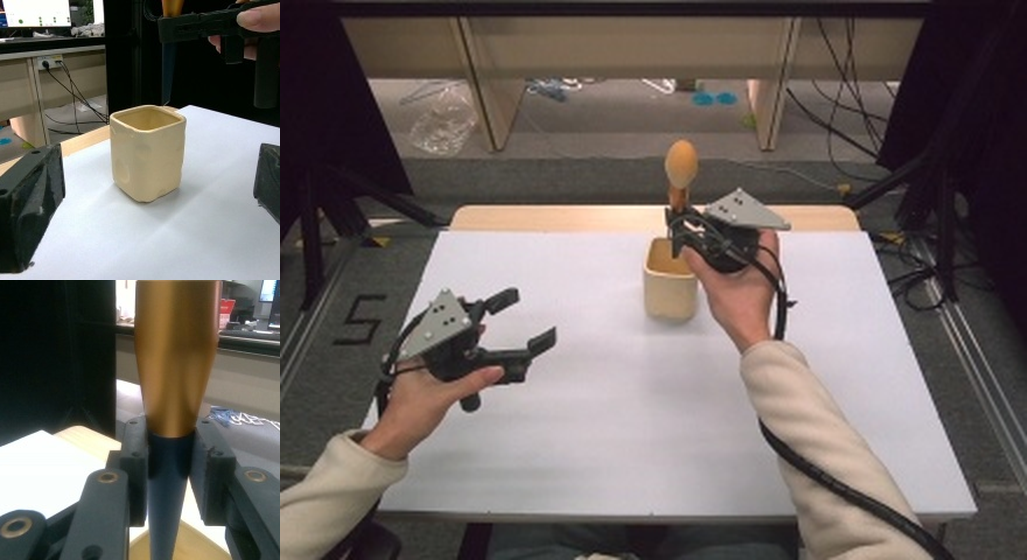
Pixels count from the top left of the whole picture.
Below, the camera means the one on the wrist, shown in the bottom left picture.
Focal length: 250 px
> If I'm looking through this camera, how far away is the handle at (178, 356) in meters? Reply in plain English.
The depth is 0.07 meters.
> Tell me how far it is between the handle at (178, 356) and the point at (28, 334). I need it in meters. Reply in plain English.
My estimate is 1.27 meters.
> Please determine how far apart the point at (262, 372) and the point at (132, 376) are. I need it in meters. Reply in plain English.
Best guess: 0.88 meters.
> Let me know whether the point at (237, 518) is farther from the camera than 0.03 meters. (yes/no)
yes
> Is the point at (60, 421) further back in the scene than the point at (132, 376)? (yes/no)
no
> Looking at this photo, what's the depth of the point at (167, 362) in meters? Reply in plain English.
Maybe 0.07 meters.
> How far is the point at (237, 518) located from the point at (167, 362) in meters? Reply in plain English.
~0.05 meters
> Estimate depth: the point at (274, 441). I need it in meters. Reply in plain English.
I'd estimate 1.84 meters.
